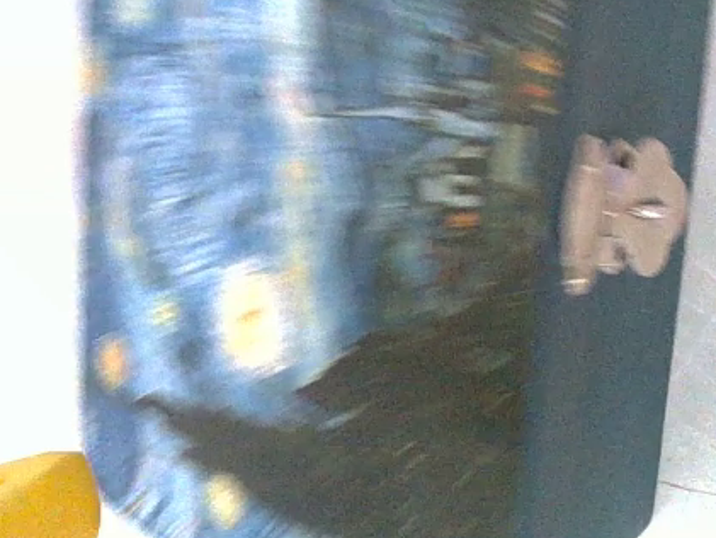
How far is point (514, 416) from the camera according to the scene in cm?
9.4

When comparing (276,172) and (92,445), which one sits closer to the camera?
(276,172)

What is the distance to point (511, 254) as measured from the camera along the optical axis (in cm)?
9.1

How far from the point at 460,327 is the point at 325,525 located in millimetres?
49

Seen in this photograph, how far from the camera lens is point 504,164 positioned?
9.1 cm

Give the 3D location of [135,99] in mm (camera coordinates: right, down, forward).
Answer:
(-49, -37, 150)

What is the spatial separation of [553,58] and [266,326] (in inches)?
2.76

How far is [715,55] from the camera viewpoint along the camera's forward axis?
0.135m

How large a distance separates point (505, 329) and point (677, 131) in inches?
2.54

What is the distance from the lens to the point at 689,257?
5.66 inches

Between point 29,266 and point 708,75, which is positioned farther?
point 29,266

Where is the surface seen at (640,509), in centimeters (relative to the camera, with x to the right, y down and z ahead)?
(6.3, 5.4, 14.6)

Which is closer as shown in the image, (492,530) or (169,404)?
(492,530)

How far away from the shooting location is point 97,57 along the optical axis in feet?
0.522

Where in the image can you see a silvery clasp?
(623,210)

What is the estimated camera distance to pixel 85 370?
0.177m

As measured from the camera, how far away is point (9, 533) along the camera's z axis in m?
0.082
